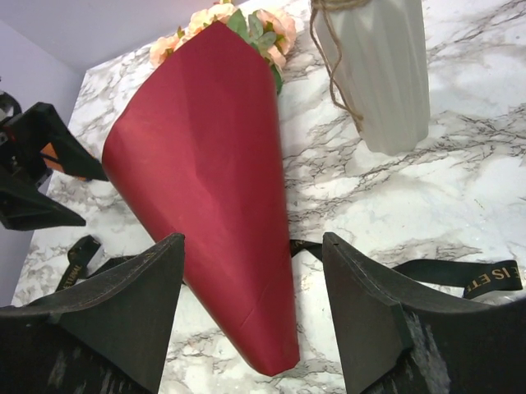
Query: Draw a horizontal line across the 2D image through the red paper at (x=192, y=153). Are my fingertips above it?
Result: No.
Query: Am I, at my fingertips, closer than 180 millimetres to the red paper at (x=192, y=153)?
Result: No.
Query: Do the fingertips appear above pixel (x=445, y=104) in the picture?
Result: No.
